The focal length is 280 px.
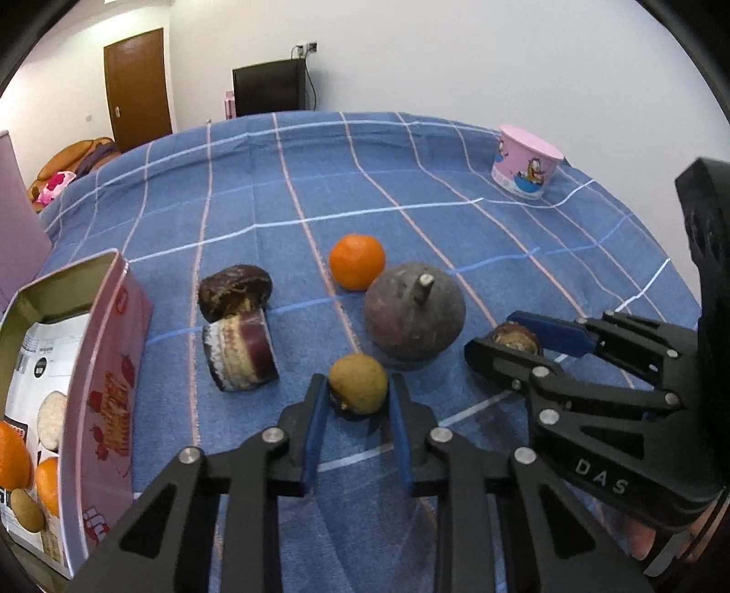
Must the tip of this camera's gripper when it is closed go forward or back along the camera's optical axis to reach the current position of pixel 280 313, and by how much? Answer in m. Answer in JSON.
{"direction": "forward", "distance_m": 0.026}

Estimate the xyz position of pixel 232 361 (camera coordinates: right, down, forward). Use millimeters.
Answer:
(-51, 20, 105)

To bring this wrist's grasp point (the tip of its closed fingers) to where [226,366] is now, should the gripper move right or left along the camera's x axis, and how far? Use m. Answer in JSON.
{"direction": "left", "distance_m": 0.054}

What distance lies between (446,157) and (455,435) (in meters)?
0.39

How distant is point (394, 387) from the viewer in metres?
0.11

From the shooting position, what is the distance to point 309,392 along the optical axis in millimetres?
103

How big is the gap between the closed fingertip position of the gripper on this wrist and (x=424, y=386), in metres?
0.03

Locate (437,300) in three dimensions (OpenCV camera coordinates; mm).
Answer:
(34, -5, 115)

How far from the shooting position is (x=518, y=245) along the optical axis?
21.8cm

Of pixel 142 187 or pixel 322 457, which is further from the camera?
pixel 142 187

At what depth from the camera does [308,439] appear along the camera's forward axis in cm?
7.9

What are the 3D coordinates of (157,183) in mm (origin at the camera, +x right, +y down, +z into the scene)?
(-244, -157, 249)

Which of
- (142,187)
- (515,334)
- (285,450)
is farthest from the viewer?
(142,187)

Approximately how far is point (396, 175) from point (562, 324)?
0.834 ft

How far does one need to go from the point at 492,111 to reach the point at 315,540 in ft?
3.88

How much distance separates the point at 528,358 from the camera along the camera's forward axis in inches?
4.08

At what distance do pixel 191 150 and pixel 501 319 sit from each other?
1.223ft

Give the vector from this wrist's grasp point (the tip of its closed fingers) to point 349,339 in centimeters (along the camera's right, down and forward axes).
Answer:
(-0.4, -2.0, 1.8)

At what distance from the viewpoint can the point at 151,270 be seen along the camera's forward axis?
0.572 ft

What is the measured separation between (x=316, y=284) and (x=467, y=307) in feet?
0.32

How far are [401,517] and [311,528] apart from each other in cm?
3.6

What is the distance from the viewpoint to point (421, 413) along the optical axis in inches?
3.62

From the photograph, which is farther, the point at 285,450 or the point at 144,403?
the point at 144,403

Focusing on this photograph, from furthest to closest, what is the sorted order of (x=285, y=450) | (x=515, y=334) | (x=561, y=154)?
(x=561, y=154)
(x=515, y=334)
(x=285, y=450)

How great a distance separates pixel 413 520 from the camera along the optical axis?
90mm

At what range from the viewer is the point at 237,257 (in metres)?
0.19

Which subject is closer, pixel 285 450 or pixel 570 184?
pixel 285 450
